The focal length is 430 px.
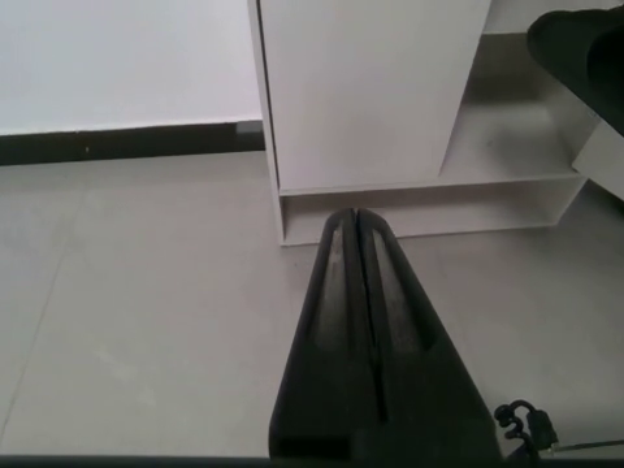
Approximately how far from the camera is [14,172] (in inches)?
35.12

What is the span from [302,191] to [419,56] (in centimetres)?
26.4

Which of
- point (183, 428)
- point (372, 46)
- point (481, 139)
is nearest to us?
point (372, 46)

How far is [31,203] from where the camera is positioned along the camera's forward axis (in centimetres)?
84.8

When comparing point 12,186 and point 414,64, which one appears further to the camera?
point 12,186

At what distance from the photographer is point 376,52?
50.8 centimetres

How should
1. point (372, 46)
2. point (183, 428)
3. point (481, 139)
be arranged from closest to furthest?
point (372, 46) < point (183, 428) < point (481, 139)

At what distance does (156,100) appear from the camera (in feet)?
2.760

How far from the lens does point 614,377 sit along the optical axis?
64.3 cm

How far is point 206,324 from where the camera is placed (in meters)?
0.698

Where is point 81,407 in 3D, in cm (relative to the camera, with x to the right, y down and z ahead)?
(-34.0, 25.6, 61.8)

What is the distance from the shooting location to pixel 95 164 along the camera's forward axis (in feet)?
2.961

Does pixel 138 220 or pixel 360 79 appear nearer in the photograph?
pixel 360 79

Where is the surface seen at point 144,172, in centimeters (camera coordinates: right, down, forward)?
(-35.1, -12.9, 89.4)

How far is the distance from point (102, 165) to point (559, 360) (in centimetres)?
94.2

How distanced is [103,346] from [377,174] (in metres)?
0.514

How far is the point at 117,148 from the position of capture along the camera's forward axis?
90.0cm

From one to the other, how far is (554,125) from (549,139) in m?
0.037

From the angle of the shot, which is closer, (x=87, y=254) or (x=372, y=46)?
(x=372, y=46)

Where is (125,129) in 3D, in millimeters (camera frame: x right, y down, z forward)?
(-383, -214, 873)

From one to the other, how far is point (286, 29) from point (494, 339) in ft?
1.840

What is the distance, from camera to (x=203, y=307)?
0.716m

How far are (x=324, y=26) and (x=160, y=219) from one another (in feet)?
1.667
